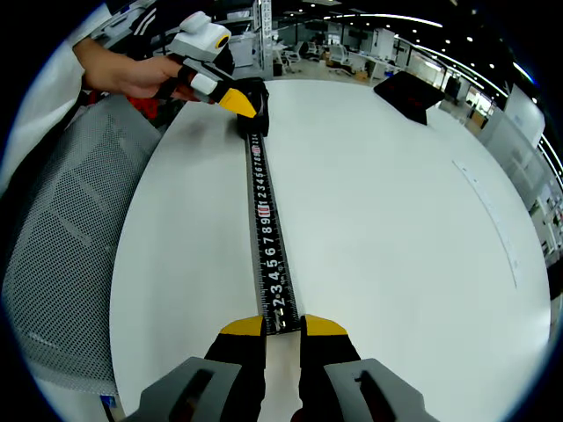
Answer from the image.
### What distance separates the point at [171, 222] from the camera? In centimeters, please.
17.3 centimeters

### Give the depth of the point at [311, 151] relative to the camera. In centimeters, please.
23.3 centimeters

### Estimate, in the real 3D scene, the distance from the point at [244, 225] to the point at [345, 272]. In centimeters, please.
9.9 centimeters

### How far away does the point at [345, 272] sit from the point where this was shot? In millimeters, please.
148 millimeters

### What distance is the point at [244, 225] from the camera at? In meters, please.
0.171 meters

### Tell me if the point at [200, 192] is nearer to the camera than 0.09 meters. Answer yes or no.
No

